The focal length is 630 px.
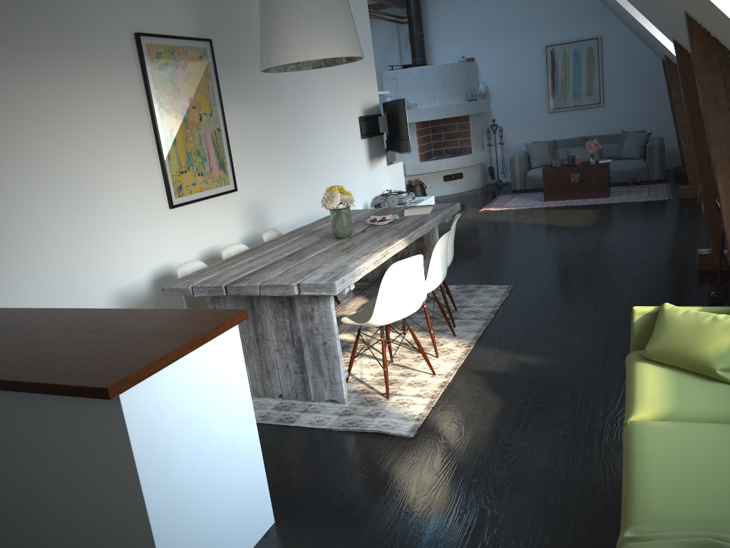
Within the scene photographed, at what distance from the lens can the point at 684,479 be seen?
1822 millimetres

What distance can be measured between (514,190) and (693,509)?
9721 mm

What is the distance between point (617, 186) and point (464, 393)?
7.59 m

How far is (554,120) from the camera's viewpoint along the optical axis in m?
11.7

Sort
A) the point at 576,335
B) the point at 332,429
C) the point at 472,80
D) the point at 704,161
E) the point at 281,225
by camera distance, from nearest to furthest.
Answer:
1. the point at 332,429
2. the point at 576,335
3. the point at 704,161
4. the point at 281,225
5. the point at 472,80

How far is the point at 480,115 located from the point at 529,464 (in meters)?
10.2

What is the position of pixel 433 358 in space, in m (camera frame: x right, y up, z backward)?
(0.44, -0.55, -4.12)

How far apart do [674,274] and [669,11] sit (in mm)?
2360

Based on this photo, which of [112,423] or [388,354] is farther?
[388,354]

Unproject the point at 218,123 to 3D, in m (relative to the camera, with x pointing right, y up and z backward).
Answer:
(-1.15, 1.18, -4.96)

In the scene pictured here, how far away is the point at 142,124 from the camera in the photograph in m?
4.26

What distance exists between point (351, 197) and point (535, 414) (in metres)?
1.90

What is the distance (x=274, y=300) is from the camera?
3624mm

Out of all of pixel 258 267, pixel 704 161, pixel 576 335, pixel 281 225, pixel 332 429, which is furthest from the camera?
pixel 281 225

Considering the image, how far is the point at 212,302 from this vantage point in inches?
150

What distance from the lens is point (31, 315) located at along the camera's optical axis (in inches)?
110

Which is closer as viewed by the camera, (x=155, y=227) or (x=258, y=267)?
(x=258, y=267)

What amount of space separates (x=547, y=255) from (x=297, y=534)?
4548 millimetres

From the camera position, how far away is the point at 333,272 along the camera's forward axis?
3441mm

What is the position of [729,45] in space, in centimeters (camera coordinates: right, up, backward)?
(163, 102, -282)

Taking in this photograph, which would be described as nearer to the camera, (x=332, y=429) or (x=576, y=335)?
(x=332, y=429)

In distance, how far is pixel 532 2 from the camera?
11.3m

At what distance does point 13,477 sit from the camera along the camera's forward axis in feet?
7.28
